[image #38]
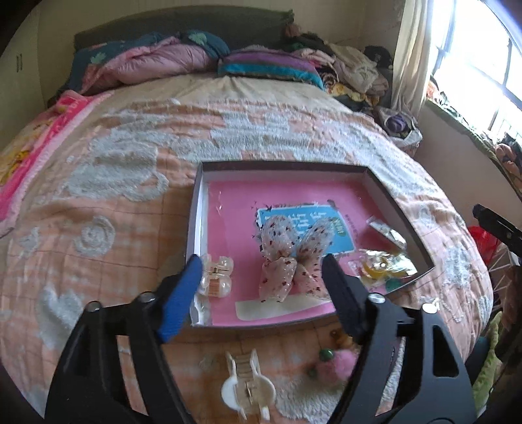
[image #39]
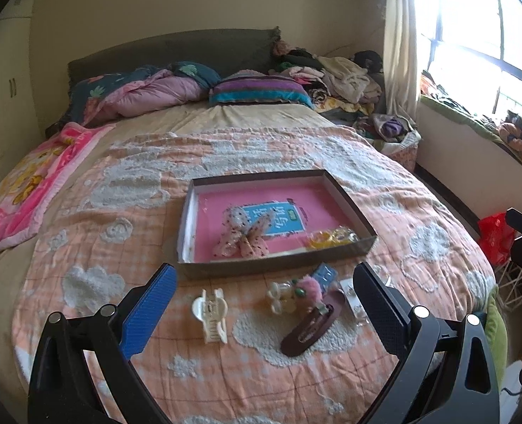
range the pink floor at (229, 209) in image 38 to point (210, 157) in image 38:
12.5 centimeters
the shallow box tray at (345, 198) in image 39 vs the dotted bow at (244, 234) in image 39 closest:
The dotted bow
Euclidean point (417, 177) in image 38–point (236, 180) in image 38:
48.3 centimeters
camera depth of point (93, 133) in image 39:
81.1 centimeters
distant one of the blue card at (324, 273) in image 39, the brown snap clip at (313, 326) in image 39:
The blue card
